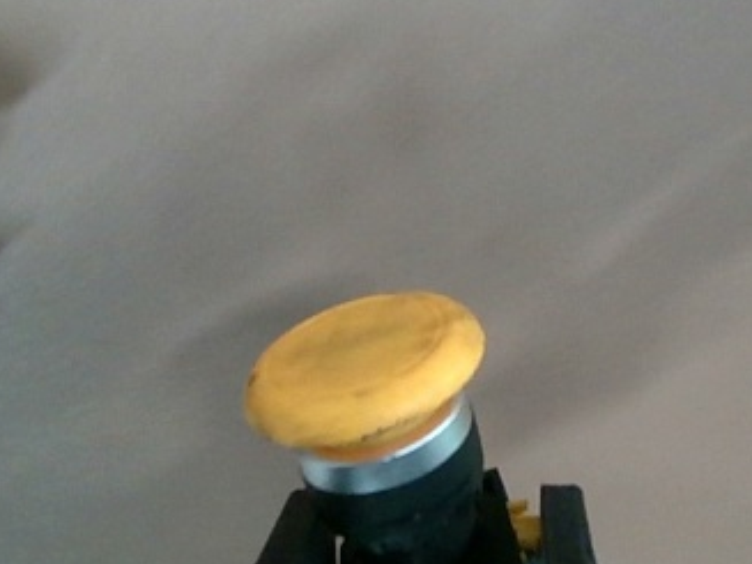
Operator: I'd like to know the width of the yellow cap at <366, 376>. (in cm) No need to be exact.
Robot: Probably around 4 cm.
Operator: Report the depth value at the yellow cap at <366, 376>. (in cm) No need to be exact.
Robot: That's 13 cm.
